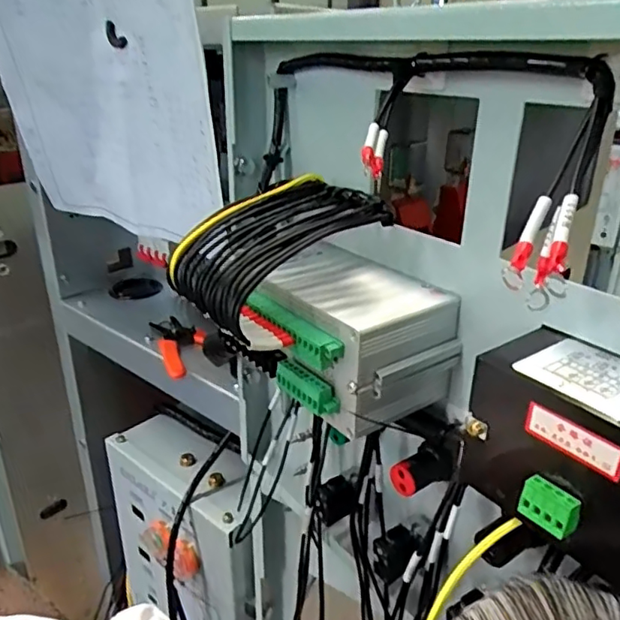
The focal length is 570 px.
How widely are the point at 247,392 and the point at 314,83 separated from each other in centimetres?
27.4

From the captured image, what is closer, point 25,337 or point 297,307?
point 297,307

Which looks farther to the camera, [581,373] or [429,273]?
[429,273]

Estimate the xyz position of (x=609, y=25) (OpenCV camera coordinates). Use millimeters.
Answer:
(104, -99, 200)

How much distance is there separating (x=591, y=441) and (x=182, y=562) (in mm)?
618

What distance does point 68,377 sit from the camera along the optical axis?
891mm

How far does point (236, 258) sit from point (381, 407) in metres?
0.116

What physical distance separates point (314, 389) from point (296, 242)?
0.264 feet

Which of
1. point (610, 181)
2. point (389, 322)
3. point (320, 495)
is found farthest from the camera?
point (320, 495)

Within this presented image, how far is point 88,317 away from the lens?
77.4cm

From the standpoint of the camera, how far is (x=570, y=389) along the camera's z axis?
237mm

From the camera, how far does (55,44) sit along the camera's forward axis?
516 mm

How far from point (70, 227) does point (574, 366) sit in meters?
0.699

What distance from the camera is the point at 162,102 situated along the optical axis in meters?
0.529

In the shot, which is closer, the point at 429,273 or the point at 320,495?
the point at 429,273

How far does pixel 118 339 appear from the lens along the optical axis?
756mm

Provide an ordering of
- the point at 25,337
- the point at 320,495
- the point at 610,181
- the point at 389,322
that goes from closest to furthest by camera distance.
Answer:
the point at 610,181 < the point at 389,322 < the point at 320,495 < the point at 25,337

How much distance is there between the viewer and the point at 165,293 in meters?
0.856

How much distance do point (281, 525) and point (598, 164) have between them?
46.6 centimetres

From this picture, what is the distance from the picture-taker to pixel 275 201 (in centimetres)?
34.4

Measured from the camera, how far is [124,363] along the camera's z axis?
792 mm

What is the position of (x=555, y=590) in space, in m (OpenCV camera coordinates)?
(0.100, 0.114, 0.233)

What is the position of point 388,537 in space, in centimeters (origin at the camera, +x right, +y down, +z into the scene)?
(5.3, 15.4, 38.7)
